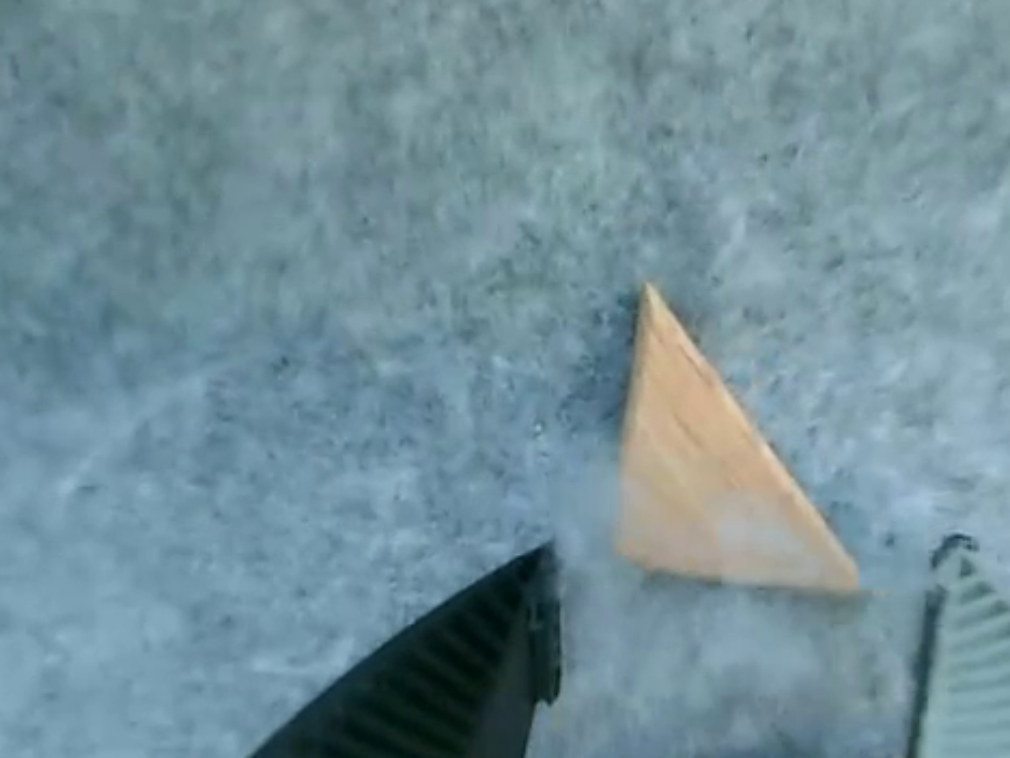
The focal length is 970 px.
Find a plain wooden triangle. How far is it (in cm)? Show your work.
Location: (711, 504)
Opposite edges: (616, 535), (757, 432)
Apparent size = √((757 − 616)² + (535 − 432)²) = 175 px
True size ≈ 2.1 cm
Distance = focal length × true size ÷ apparent size = 970 × 2.1 ÷ 175 = 11.6 cm
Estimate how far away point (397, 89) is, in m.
0.115
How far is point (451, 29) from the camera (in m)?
0.114
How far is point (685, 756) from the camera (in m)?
0.129
